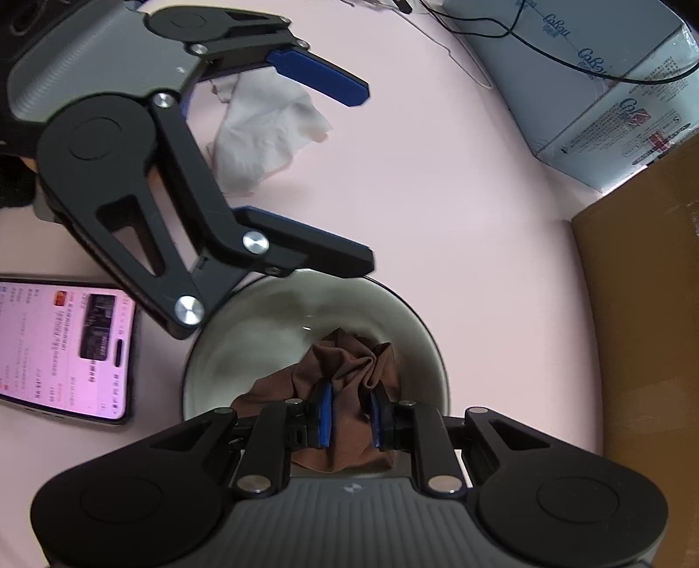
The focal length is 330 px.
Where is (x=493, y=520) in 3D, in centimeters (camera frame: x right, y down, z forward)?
(2.4, 3.6, 4.3)

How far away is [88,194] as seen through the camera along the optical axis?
62 mm

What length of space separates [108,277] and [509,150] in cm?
38.5

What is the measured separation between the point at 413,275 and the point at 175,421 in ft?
0.581

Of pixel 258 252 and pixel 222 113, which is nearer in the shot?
pixel 258 252

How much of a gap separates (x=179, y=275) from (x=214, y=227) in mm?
17

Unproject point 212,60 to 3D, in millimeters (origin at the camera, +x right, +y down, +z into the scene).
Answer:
(-60, -109, 102)

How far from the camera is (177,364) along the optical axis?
0.164 metres

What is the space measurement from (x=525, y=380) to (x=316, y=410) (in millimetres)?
196

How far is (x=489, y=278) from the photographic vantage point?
24.1 centimetres

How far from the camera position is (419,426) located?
80 millimetres

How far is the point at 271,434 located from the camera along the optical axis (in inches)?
2.91

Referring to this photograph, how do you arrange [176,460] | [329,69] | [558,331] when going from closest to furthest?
1. [176,460]
2. [329,69]
3. [558,331]

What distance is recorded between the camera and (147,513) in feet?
0.134

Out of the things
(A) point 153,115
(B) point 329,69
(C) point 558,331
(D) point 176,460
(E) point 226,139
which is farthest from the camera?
(C) point 558,331

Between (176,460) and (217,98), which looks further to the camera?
(217,98)

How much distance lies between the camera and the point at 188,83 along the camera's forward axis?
0.087 meters

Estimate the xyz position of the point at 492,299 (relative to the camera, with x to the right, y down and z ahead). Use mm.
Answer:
(110, -9, 237)

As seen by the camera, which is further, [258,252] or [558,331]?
[558,331]

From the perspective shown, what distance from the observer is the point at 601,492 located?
42 millimetres

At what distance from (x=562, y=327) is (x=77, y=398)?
0.364 m

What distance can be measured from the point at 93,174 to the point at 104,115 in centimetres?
2.3

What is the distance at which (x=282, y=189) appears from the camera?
0.210 meters
